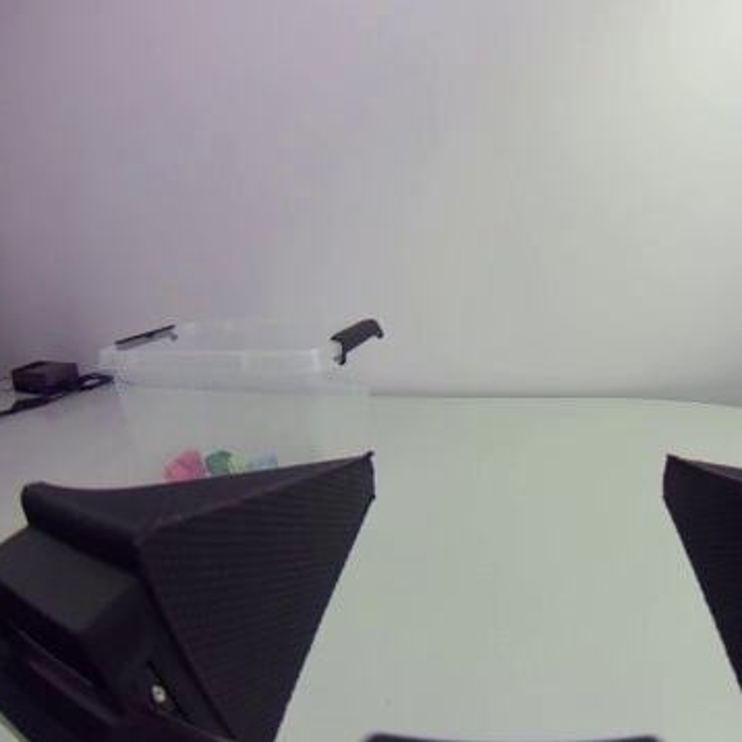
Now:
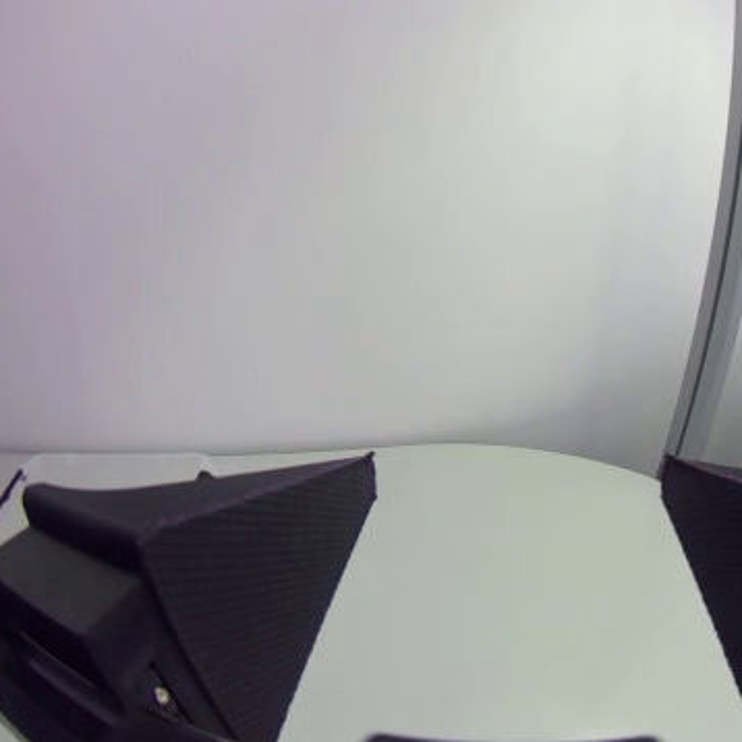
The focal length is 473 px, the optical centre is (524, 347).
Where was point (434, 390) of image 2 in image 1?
[616, 338]
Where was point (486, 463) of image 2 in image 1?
[668, 410]
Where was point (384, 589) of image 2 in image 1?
[543, 491]
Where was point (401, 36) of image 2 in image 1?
[562, 10]
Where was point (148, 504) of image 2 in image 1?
on the gripper
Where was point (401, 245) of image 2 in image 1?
[581, 187]
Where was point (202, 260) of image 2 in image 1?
[389, 198]
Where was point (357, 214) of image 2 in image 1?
[539, 157]
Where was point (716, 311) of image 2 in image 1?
out of view
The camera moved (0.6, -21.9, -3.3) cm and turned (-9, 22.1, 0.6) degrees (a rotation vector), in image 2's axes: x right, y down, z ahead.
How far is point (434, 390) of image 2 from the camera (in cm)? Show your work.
In image 1: (616, 338)
Lens distortion: small
Without the rotation = (616, 338) rotated by (9, -22.1, -0.6) degrees = (430, 262)
Shift in y = 262 − 390 = -128 px
Pixels from centre = 262 − 347 = -85 px
Depth = (focal length × move down − pixels from centre × move ahead) / shift = (473 × (-21.9) − (-85) × (-3.3)) / (-128) = (-10358.7 − 280.5) / (-128) = -10639.2 / (-128) = 83.1 cm
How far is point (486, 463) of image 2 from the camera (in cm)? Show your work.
In image 1: (668, 410)
Lens distortion: small
Without the rotation = (668, 410) rotated by (9, -22.1, -0.6) degrees = (481, 333)
Shift in y = 333 − 463 = -130 px
Pixels from centre = 333 − 347 = -14 px
Depth = (focal length × move down − pixels from centre × move ahead) / shift = (473 × (-21.9) − (-14) × (-3.3)) / (-130) = (-10358.7 − 46.2) / (-130) = -10404.9 / (-130) = 80.0 cm
